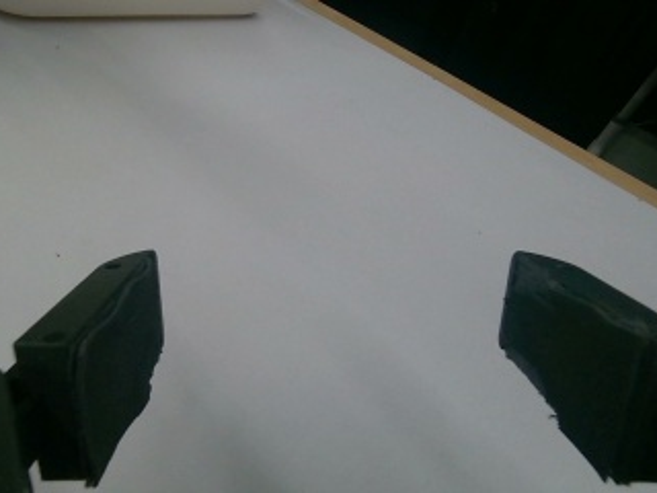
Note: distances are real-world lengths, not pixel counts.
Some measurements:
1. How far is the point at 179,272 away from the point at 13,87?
Around 0.167 m.
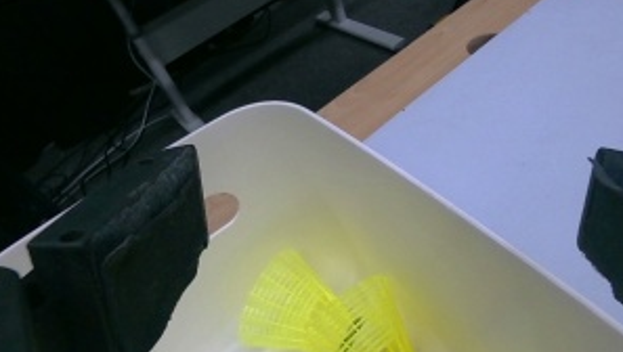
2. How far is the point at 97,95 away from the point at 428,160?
Around 1.437 m.
